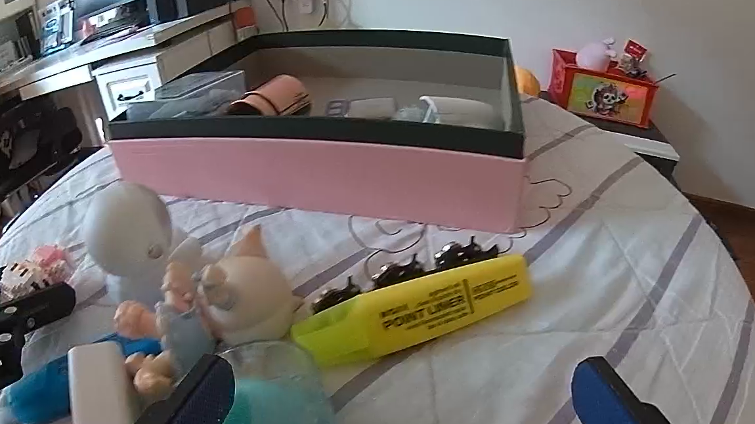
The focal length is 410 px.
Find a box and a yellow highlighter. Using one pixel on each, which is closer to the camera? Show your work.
Box: at (460, 176), depth ≈ 20.0 cm
Yellow highlighter: at (402, 316), depth ≈ 15.5 cm
Comparison: 15.5 < 20.0
Closer: yellow highlighter
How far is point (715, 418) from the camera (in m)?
0.120
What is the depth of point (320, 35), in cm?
38.0
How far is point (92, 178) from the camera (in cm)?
26.8
